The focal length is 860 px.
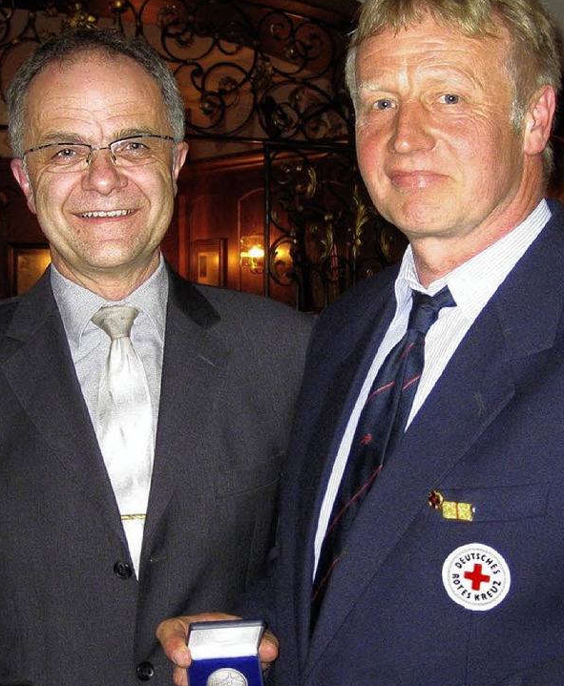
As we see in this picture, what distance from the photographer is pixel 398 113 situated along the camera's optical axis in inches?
55.7

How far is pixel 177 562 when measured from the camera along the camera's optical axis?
1.56 meters

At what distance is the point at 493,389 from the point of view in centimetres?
122

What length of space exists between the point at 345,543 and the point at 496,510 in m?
0.25

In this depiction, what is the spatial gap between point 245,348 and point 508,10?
81cm

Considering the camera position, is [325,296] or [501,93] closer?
[501,93]

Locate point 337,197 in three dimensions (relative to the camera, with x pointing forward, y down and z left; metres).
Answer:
(5.50, -0.92, -0.35)

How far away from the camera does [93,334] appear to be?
169cm

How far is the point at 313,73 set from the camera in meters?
5.51

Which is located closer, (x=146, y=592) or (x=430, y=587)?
(x=430, y=587)

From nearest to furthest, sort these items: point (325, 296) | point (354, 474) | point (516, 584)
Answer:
1. point (516, 584)
2. point (354, 474)
3. point (325, 296)

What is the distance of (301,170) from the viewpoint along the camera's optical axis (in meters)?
5.33

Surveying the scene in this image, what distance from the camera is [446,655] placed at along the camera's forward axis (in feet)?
3.85

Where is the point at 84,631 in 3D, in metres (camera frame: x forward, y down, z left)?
(1.52, 0.51, 0.35)

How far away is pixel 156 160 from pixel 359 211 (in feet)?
12.5

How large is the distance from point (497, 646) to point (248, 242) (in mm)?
5986

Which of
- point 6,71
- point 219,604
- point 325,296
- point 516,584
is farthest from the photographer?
point 6,71

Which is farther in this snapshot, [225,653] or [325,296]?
[325,296]

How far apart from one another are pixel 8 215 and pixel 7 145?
21.8 inches

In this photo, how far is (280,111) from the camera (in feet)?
17.2

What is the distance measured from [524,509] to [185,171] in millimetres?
7024

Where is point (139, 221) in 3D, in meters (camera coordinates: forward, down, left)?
(1.67, -0.23, 0.28)

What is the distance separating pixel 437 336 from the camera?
1374 mm
